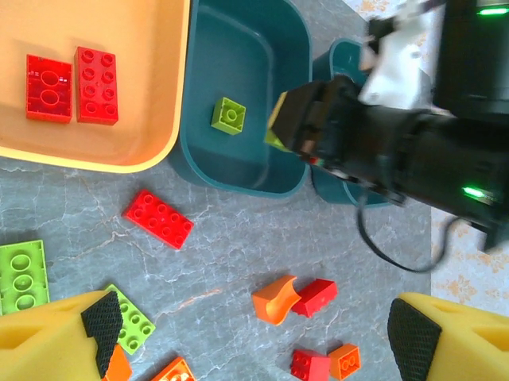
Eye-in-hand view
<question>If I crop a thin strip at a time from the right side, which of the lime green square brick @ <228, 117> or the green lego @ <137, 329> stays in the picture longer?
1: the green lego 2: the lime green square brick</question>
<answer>1</answer>
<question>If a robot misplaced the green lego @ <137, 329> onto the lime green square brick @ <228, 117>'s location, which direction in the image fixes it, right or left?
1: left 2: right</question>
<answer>1</answer>
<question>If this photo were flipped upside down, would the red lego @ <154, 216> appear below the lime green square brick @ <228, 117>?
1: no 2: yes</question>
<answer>1</answer>
